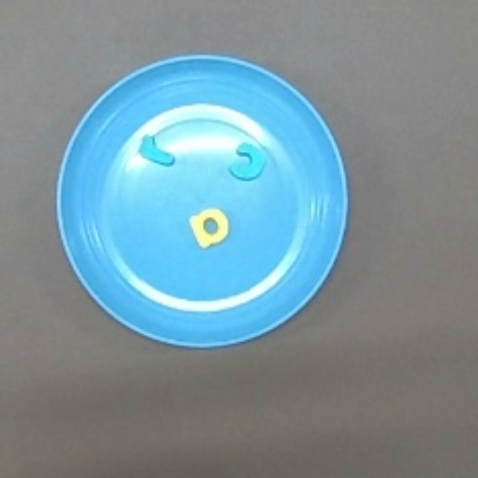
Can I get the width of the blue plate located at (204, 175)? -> Roughly 19.8cm
